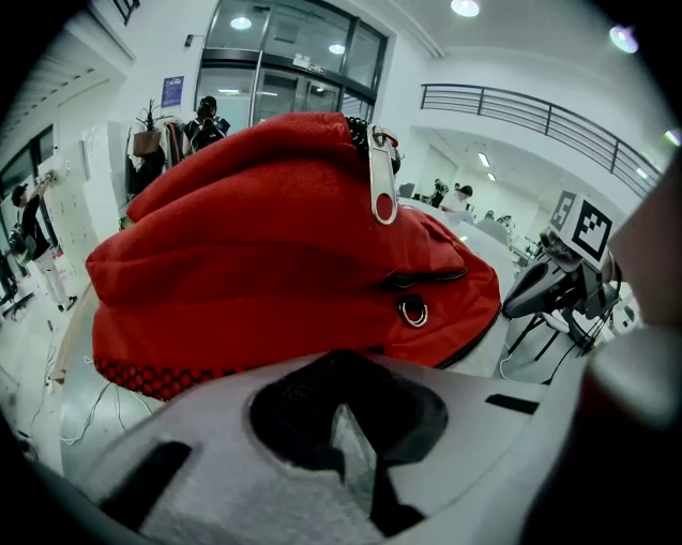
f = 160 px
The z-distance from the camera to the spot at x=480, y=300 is 6 in.
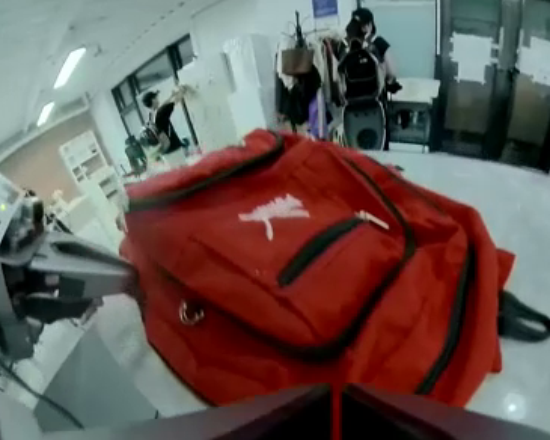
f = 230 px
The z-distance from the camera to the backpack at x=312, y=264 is 7 in.
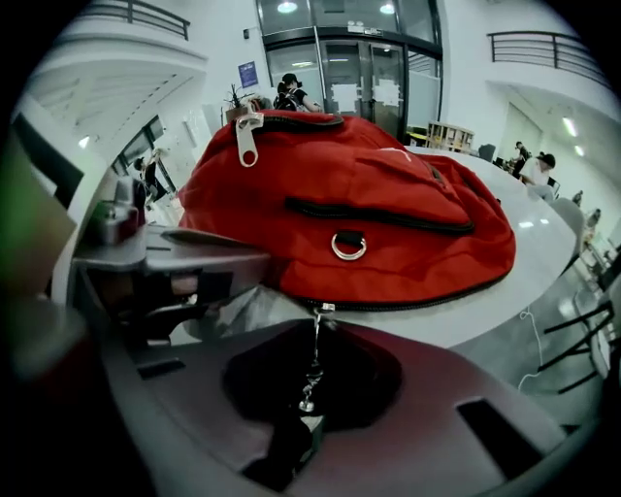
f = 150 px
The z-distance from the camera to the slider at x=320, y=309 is 5 in.
